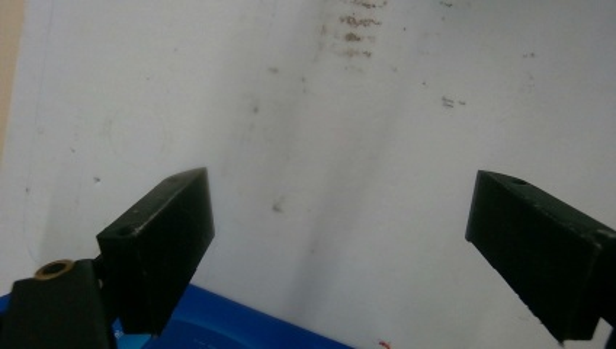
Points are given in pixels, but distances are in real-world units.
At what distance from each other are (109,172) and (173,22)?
131 millimetres

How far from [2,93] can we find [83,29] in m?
0.094

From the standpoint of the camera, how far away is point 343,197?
23.3cm

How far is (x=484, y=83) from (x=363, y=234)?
0.133m

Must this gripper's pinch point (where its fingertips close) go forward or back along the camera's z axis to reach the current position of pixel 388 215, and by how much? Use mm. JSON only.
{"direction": "forward", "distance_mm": 116}

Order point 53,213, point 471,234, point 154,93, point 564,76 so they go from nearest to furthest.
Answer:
1. point 471,234
2. point 564,76
3. point 154,93
4. point 53,213

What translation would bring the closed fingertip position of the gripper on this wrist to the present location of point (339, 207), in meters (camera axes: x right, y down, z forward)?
(0.013, 0.017, 0.120)

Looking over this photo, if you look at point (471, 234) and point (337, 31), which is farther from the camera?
point (337, 31)

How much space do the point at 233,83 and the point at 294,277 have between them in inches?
6.08

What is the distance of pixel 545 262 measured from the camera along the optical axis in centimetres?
7.2

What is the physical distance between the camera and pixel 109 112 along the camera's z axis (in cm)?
25.3

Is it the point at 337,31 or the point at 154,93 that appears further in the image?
the point at 154,93

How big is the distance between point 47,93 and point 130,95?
0.249ft

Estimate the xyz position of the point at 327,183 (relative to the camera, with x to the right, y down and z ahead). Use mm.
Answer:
(14, 7, 233)

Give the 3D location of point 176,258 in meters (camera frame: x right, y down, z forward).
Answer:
(-0.034, 0.021, 0.081)

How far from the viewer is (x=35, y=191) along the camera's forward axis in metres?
0.271

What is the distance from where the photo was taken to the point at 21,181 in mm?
272

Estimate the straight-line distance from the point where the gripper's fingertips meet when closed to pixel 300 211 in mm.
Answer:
127

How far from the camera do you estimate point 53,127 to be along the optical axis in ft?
0.860

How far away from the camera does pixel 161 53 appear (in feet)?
0.795

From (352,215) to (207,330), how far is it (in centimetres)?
14.4

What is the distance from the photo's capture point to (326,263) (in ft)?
0.785

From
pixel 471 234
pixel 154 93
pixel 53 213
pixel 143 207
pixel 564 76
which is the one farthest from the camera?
pixel 53 213

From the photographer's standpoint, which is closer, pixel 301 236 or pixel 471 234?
pixel 471 234

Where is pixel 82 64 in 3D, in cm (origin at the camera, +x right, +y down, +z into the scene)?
(-18.3, -8.9, 25.3)

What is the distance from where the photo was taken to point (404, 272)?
23.2 centimetres

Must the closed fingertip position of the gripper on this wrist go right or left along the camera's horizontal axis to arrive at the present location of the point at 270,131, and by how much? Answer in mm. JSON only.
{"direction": "left", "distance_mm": 37}
